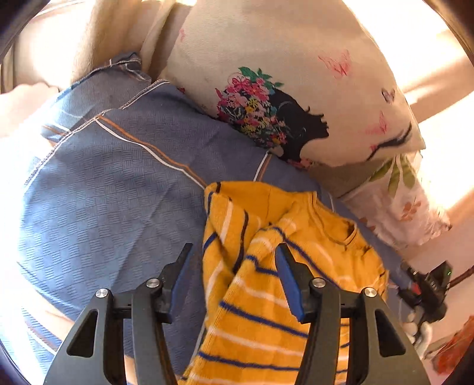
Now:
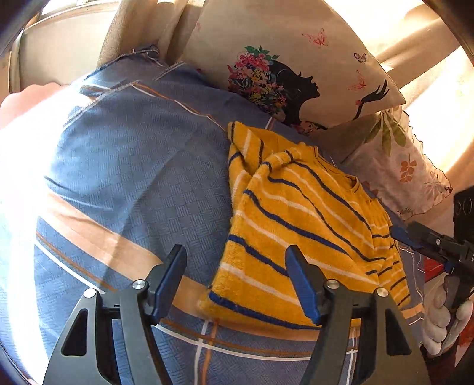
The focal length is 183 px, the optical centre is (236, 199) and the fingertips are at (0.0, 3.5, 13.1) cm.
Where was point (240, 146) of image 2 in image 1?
[218, 227]
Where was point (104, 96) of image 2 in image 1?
[61, 144]
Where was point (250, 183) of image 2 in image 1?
[228, 291]
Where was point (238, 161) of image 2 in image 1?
[214, 249]
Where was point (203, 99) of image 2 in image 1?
[181, 139]
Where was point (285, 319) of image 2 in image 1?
out of view
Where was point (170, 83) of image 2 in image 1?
[142, 114]
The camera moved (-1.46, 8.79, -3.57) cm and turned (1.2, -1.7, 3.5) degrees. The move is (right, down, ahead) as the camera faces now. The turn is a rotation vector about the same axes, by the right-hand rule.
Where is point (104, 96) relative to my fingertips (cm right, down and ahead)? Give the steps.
Match in image 1: (61, 144)
Lens distortion: too large to triangulate
Depth ≈ 16.4 cm
Right of the camera ≈ -17.4 cm
Down from the camera ≈ -13.5 cm
Offset = (right, down, depth) − fingertips = (-17.4, -13.5, 16.4) − (0.0, 3.5, 13.1) = (-17.4, -17.0, 3.3) cm
Between the fingers? no
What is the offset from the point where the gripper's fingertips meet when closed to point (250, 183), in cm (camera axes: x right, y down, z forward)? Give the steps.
Match in image 1: (228, 291)
Lens distortion: too large to triangulate
Depth ≈ 15.7 cm
Right of the camera = (x − centre x) × depth ÷ focal length = (250 − 236) × 15.7 ÷ 183 = 1.2 cm
Down from the camera = (y − centre y) × depth ÷ focal length = (183 − 199) × 15.7 ÷ 183 = -1.4 cm
Offset = (right, down, depth) − fingertips = (1.2, -1.4, 15.7) − (0.0, 3.5, 13.1) = (1.2, -4.9, 2.6) cm
Between the fingers? no
